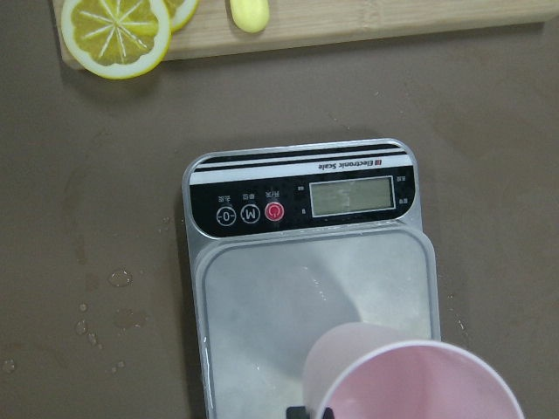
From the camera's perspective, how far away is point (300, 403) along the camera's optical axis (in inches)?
9.25

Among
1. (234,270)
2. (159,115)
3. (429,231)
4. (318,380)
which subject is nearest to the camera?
(318,380)

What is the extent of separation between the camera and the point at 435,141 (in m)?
0.28

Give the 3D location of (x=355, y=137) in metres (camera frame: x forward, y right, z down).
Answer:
(0.275, 0.051, -0.050)

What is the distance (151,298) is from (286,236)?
9.7 centimetres

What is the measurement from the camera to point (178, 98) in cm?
25.5

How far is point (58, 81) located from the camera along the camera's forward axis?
0.24 meters

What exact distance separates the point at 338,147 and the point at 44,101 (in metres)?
0.18

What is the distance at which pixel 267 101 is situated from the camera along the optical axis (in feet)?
0.87

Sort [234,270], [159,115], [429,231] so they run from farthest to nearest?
[429,231] > [159,115] > [234,270]

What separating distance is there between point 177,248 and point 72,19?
0.469 ft

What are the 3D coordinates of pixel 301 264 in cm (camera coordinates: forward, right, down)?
(23.5, 1.3, 3.1)

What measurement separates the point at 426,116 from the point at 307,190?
0.346 ft

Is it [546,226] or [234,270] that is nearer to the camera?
[234,270]

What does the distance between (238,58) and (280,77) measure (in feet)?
0.10

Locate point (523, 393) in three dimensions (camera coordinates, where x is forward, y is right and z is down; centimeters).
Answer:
(30.3, 18.3, 13.6)

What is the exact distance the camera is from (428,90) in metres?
0.28

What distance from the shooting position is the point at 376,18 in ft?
0.84

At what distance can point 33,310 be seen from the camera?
247 millimetres

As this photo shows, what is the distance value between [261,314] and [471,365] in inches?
4.36

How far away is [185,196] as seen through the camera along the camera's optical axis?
0.24 meters

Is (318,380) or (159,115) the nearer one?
(318,380)
